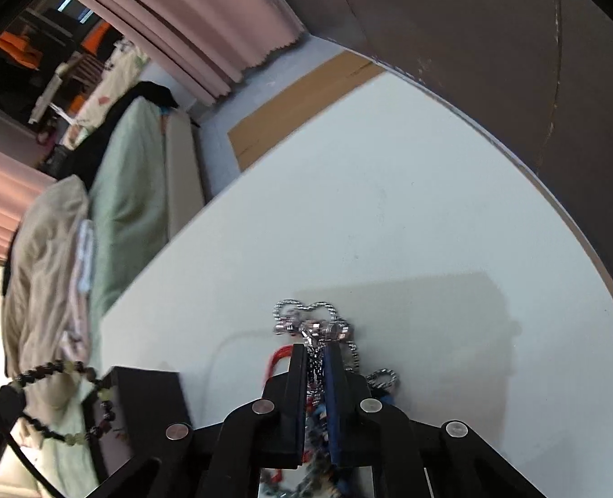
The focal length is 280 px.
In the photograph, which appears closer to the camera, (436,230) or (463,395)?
(463,395)

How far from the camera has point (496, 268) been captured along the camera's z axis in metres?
0.108

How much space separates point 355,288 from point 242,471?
108 millimetres

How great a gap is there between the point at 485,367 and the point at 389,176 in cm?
11.5

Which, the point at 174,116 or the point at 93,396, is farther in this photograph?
the point at 174,116

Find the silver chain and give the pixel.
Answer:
(308,327)

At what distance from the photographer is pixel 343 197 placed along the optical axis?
168 millimetres

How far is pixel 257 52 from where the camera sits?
122.8cm

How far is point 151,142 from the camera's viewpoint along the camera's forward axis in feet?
2.565

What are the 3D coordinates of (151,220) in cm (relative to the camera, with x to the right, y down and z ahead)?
(-35.7, -7.6, 57.5)

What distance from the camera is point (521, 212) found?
108 millimetres

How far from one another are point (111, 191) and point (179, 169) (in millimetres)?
357

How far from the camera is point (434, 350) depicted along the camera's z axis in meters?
0.111

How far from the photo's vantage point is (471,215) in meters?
0.123

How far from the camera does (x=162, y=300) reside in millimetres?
232

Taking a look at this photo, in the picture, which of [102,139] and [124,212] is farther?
[102,139]

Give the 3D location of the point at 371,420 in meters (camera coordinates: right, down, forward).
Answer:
(0.019, 0.048, 0.067)

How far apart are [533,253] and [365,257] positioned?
89 millimetres
